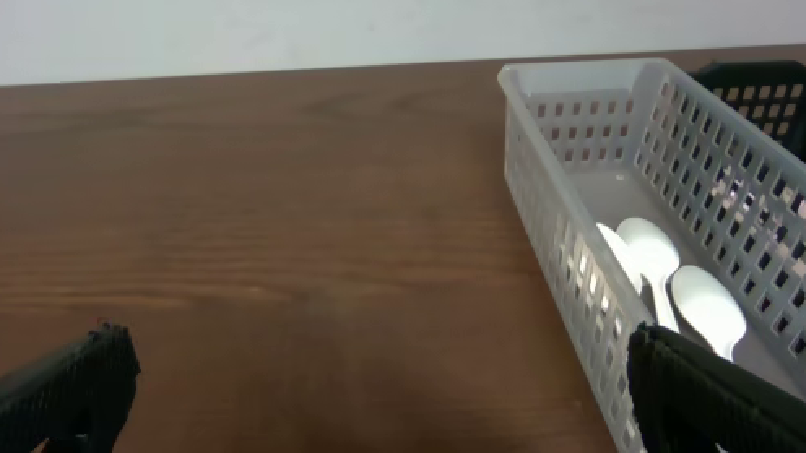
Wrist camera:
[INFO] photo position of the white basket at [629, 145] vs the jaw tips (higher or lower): higher
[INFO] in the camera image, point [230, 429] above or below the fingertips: below
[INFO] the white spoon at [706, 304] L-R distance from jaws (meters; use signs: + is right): +0.185
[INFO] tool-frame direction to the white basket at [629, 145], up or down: down
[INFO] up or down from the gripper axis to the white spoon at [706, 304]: down
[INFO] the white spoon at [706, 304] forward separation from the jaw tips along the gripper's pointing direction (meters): 0.159
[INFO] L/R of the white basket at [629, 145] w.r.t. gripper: right
